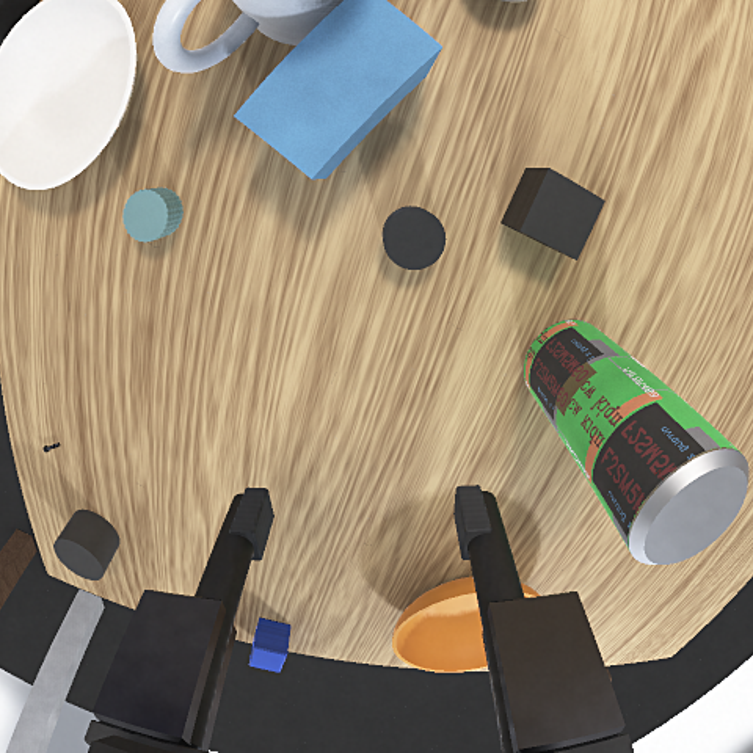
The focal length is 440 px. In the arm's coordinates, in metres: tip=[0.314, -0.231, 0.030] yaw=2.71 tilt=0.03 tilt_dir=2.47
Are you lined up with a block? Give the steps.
Block: pixel (339, 83)
Spot straight below the gripper: (365, 357)
Error right in the picture: about -0.004 m
Error up in the picture: about 0.129 m
Picture right, in the arm's axes = (cos(yaw), sin(yaw)) = (cos(2.71), sin(2.71)) = (-0.908, 0.418)
Picture up, in the arm's axes = (-sin(yaw), cos(yaw)) = (-0.418, -0.908)
Move = error right * picture right + error up * picture up = -0.004 * (-0.908, 0.418) + 0.129 * (-0.418, -0.908) = (-0.050, -0.119) m
New position = tip + move = (0.314, -0.231) + (-0.050, -0.119) = (0.264, -0.350) m
Length of the move = sqrt((-0.050)^2 + (-0.119)^2) = 0.129 m
Lined up (within 0.02 m)? 0.129 >= 0.02, so no
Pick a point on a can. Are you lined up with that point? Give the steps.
Can: pixel (636, 444)
Spot straight below the gripper: (365, 357)
Error right in the picture: about 0.093 m
Error up in the picture: about 0.012 m (measured parallel to the ground, though from here the point appears below the landing spot)
Picture right, in the arm's axes = (cos(yaw), sin(yaw)) = (cos(2.71), sin(2.71)) = (-0.908, 0.418)
Picture up, in the arm's axes = (-sin(yaw), cos(yaw)) = (-0.418, -0.908)
Move = error right * picture right + error up * picture up = 0.093 * (-0.908, 0.418) + 0.012 * (-0.418, -0.908) = (-0.089, 0.028) m
New position = tip + move = (0.314, -0.231) + (-0.089, 0.028) = (0.225, -0.203) m
Length of the move = sqrt((-0.089)^2 + 0.028^2) = 0.093 m
Lined up (within 0.02 m)? 0.093 >= 0.02, so no
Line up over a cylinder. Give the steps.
Cylinder: pixel (87, 545)
Spot straight below the gripper: (365, 357)
Error right in the picture: about -0.214 m
Error up in the picture: about -0.126 m
Picture right, in the arm's axes = (cos(yaw), sin(yaw)) = (cos(2.71), sin(2.71)) = (-0.908, 0.418)
Picture up, in the arm's axes = (-sin(yaw), cos(yaw)) = (-0.418, -0.908)
Move = error right * picture right + error up * picture up = -0.214 * (-0.908, 0.418) + (-0.126) * (-0.418, -0.908) = (0.247, 0.025) m
New position = tip + move = (0.314, -0.231) + (0.247, 0.025) = (0.561, -0.206) m
Length of the move = sqrt(0.247^2 + 0.025^2) = 0.248 m
Lined up before the move (within 0.02 m)? 0.248 >= 0.02, so no
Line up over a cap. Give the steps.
Cap: pixel (413, 237)
Spot straight below the gripper: (365, 357)
Error right in the picture: about 0.024 m
Error up in the picture: about 0.066 m
Picture right, in the arm's axes = (cos(yaw), sin(yaw)) = (cos(2.71), sin(2.71)) = (-0.908, 0.418)
Picture up, in the arm's axes = (-sin(yaw), cos(yaw)) = (-0.418, -0.908)
Move = error right * picture right + error up * picture up = 0.024 * (-0.908, 0.418) + 0.066 * (-0.418, -0.908) = (-0.049, -0.050) m
New position = tip + move = (0.314, -0.231) + (-0.049, -0.050) = (0.265, -0.281) m
Length of the move = sqrt((-0.049)^2 + (-0.050)^2) = 0.070 m
Lined up before the move (within 0.02 m)? 0.070 >= 0.02, so no
